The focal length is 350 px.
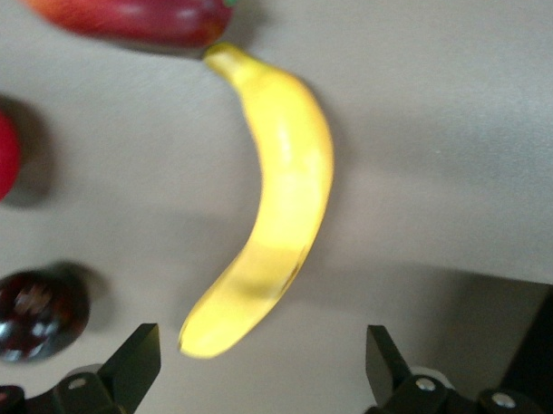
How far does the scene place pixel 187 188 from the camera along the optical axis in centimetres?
22.7

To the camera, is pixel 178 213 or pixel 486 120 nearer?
pixel 486 120

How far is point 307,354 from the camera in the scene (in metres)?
0.248

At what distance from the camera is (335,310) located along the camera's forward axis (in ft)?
0.771

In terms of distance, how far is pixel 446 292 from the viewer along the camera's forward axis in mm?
220

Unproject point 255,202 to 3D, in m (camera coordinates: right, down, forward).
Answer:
(-0.013, -0.003, 0.223)

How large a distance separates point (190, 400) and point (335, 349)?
12.6cm

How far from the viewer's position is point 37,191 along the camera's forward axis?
9.50 inches

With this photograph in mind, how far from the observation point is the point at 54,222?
0.246m

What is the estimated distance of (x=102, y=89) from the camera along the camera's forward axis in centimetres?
21.6

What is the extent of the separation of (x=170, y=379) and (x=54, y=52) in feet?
0.787

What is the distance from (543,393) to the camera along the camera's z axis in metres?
0.228

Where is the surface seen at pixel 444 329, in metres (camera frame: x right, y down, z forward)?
(0.111, 0.081, 0.227)

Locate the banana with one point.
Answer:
[280, 194]

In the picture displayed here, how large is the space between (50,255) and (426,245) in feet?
0.849

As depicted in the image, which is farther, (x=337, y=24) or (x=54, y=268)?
(x=54, y=268)

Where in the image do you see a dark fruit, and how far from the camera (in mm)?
(33,314), 211 mm

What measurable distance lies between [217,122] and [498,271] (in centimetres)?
19.4

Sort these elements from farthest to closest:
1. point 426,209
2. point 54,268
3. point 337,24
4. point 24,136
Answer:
point 54,268, point 24,136, point 426,209, point 337,24
